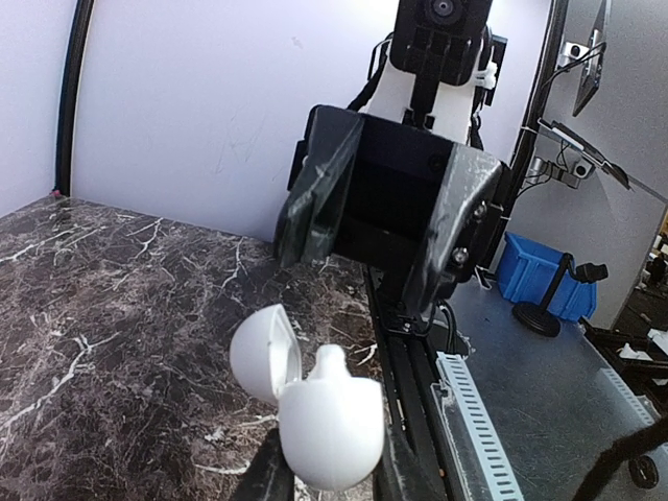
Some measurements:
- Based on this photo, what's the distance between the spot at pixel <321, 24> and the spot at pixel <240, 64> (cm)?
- 17.8 centimetres.
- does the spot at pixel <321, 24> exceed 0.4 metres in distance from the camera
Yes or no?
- Yes.
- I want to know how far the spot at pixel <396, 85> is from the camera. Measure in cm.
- 15.4 centimetres.
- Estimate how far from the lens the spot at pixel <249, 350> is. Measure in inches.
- 3.3 inches.
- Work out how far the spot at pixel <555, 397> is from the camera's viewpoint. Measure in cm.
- 41.4 centimetres.
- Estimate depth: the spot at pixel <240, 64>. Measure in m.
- 0.629 metres.
